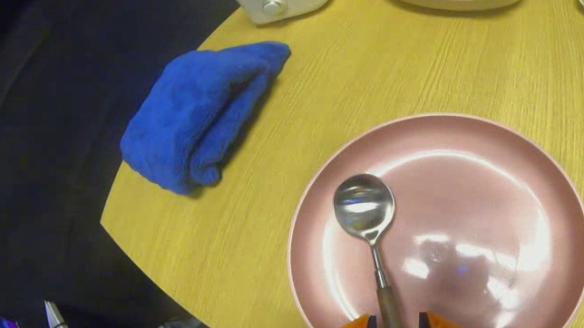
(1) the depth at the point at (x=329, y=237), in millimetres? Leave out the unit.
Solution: 211
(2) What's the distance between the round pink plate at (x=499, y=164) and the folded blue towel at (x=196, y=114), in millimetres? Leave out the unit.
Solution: 266
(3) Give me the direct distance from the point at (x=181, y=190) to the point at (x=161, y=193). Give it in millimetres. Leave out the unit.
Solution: 79
